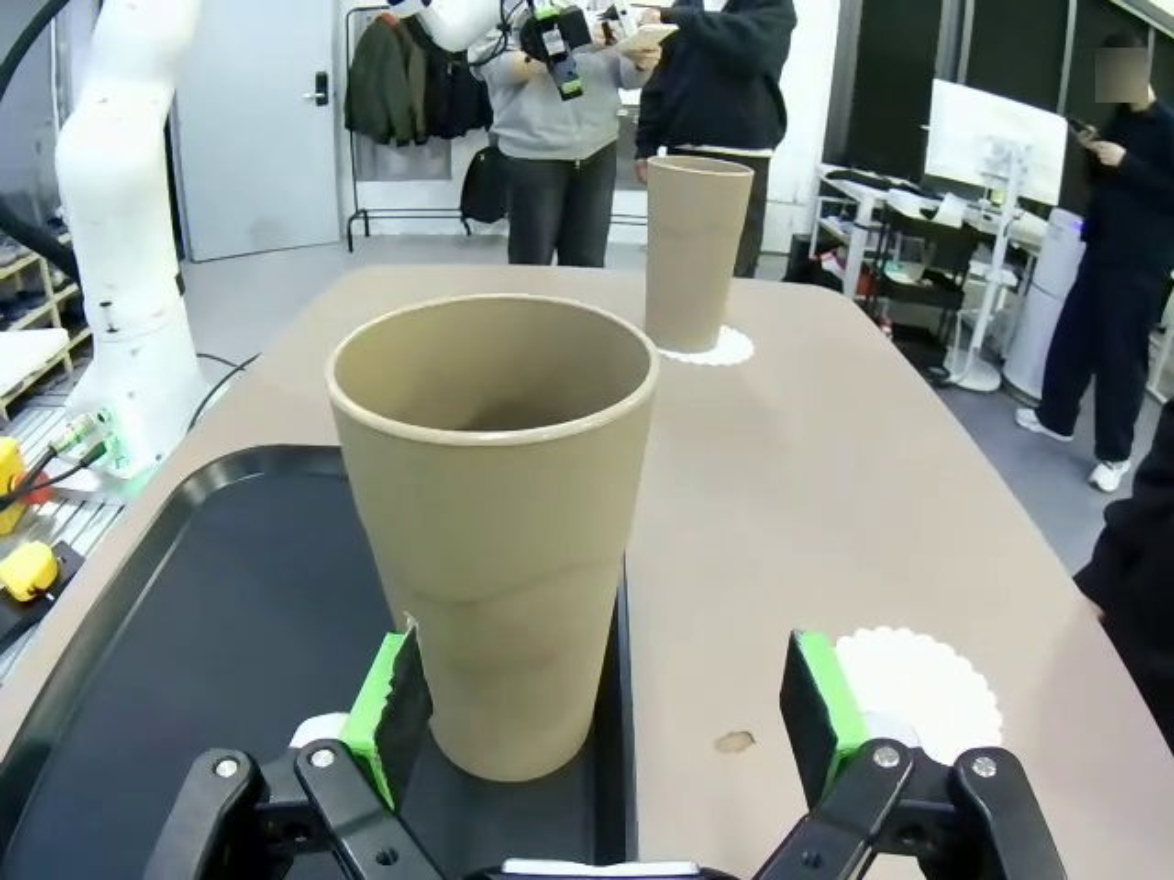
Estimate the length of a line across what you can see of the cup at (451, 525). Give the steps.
Actual size ~ 7.0 cm
Opposite edges: (358, 508), (620, 557)
Apparent size = sqrt((620 - 358)**2 + (557 - 508)**2) = 267 px
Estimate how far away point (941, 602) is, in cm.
32.0
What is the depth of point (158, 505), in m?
0.348
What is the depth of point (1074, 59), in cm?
305.8
